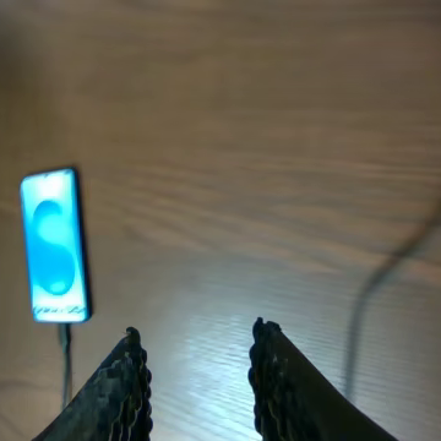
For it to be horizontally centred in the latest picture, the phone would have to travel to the right.
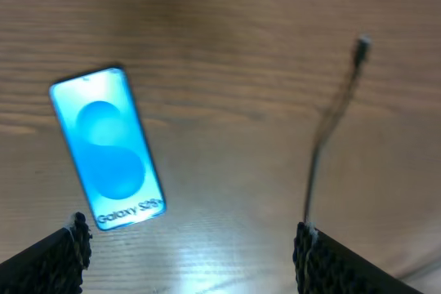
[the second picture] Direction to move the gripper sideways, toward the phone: left.
